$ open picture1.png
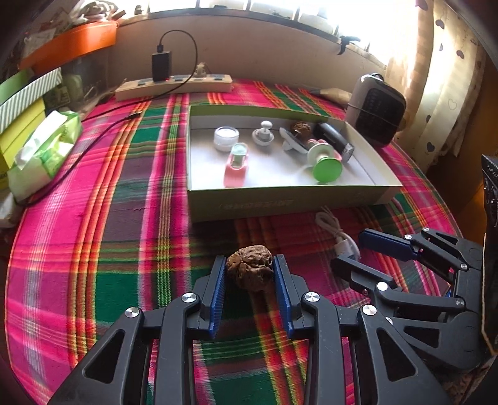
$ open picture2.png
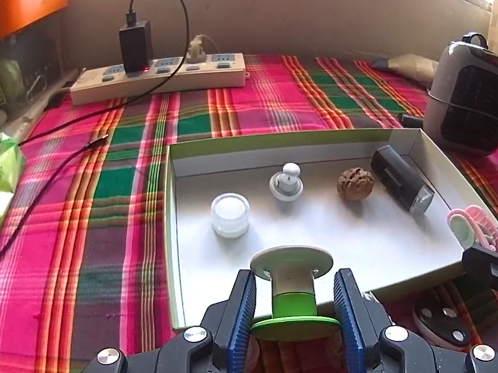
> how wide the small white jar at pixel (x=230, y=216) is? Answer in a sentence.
I'd estimate 0.026 m.
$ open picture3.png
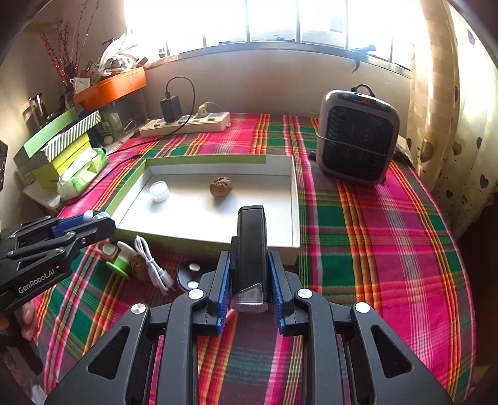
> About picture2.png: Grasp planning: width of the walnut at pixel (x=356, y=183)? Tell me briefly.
0.029 m or so.
